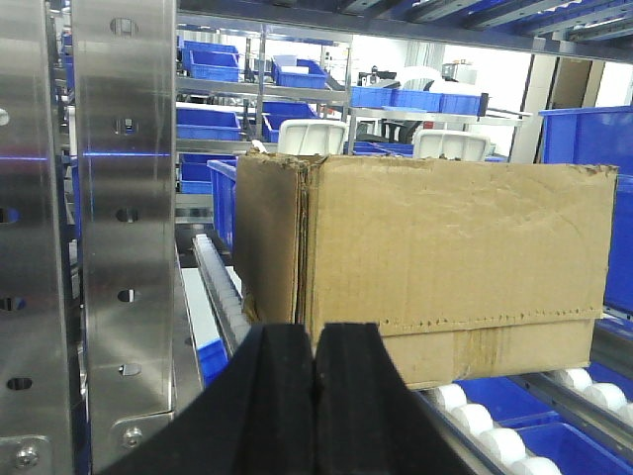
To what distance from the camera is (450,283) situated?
0.408 metres

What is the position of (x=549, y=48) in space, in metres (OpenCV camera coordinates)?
(0.503, -0.343, 1.010)

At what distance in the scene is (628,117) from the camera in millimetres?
936

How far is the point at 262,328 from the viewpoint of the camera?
11.0 centimetres

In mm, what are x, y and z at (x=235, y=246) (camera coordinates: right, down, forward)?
(-86, 39, 604)

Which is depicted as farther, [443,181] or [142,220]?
[443,181]

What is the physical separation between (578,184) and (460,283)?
133 mm

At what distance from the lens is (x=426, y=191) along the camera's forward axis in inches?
15.22

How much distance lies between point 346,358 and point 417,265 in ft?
1.025

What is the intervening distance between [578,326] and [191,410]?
0.471 metres

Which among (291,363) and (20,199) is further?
(20,199)

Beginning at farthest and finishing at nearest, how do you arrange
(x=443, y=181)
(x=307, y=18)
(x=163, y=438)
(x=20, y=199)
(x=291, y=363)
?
(x=307, y=18), (x=443, y=181), (x=20, y=199), (x=291, y=363), (x=163, y=438)

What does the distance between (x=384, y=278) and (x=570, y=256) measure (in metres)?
0.176

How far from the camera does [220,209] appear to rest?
98.4 centimetres

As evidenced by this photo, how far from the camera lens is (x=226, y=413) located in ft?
0.257

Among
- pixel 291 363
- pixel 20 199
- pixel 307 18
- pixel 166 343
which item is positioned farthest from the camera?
pixel 307 18

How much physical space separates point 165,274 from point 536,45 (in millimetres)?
976

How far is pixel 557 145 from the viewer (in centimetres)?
100.7

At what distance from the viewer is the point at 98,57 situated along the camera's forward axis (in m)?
0.242

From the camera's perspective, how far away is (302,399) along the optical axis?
0.088 meters

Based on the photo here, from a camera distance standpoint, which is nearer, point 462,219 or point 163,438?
point 163,438

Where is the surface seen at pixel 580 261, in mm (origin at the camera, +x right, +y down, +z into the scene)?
(244, 41, 435)

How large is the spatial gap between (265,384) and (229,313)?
0.481 meters
